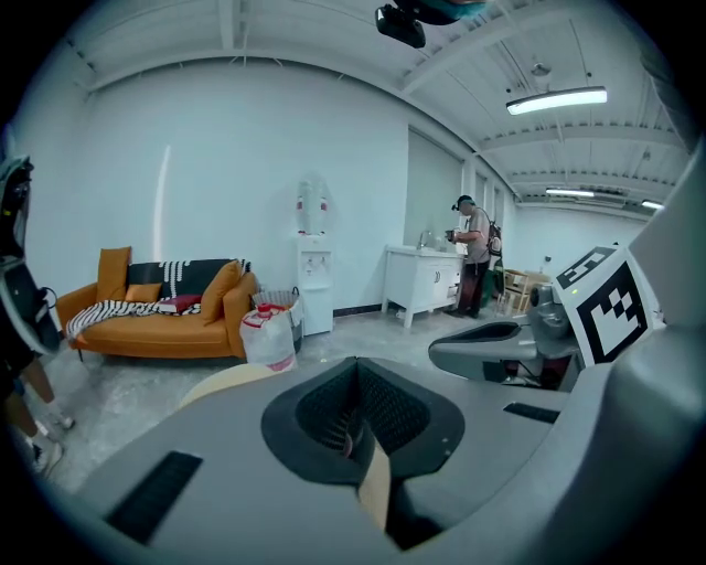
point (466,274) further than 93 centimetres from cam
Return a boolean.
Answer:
True
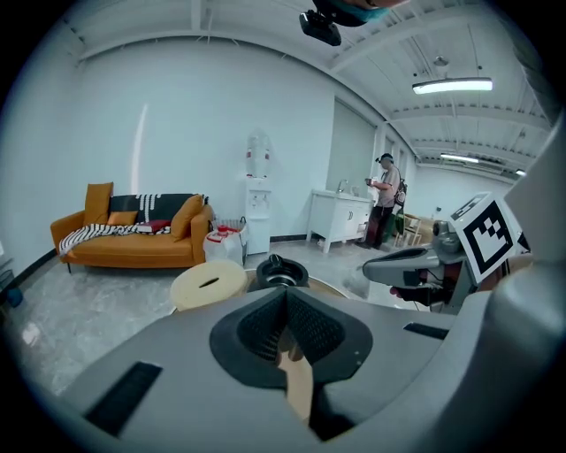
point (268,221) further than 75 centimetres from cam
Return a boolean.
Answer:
True
